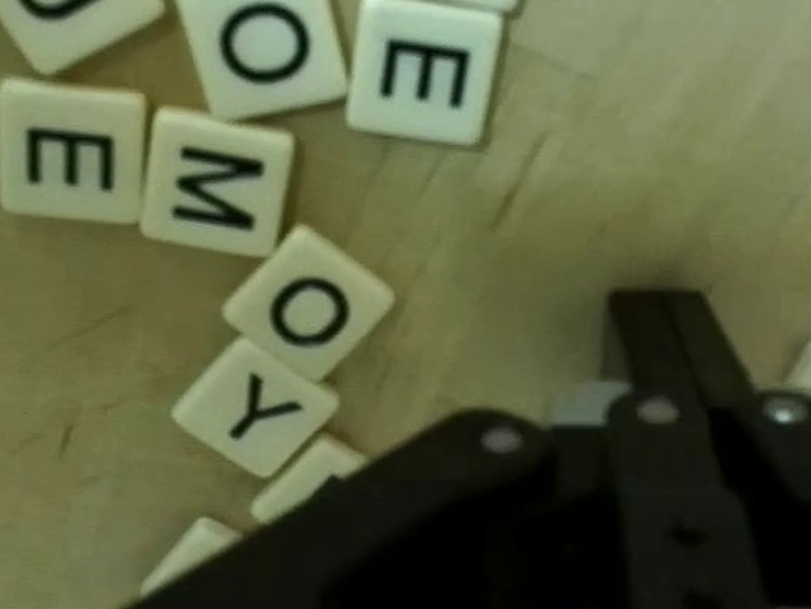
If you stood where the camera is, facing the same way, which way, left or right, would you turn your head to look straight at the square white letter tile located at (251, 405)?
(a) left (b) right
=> (a)
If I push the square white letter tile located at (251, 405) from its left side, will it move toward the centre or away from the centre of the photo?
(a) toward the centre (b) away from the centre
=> (a)
